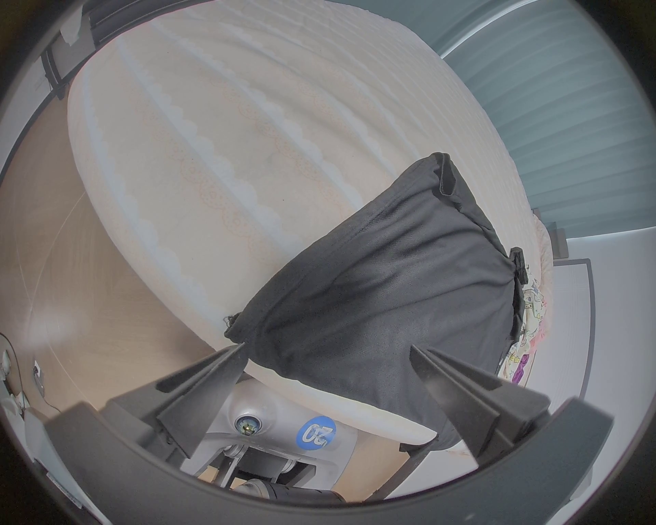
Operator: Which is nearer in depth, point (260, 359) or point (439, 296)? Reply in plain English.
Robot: Point (260, 359) is the nearer one.
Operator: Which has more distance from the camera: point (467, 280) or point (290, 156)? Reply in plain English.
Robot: Point (467, 280) is the farther one.
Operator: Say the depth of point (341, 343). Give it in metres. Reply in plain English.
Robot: The depth is 0.14 m.
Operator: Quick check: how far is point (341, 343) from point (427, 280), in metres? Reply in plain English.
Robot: I'd say 0.12 m.
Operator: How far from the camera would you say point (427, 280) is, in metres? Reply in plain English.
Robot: Approximately 0.19 m.
